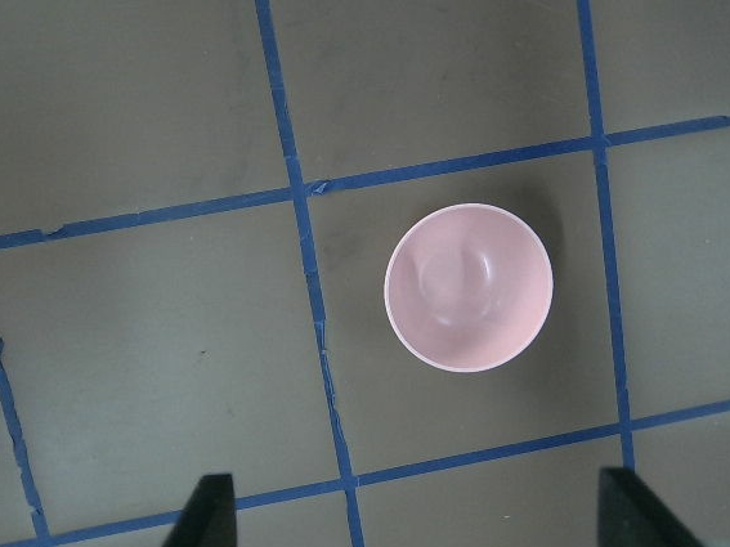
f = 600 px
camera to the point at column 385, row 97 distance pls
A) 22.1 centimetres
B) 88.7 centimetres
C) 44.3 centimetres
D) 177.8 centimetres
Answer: C
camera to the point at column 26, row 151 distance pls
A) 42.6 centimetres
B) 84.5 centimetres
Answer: A
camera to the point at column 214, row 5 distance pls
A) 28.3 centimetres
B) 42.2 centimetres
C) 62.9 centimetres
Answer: B
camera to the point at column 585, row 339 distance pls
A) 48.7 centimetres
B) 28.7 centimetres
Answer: A
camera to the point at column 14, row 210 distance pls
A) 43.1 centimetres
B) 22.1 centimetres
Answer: A
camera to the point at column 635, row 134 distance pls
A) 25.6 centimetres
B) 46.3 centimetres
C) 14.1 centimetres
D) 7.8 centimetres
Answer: B
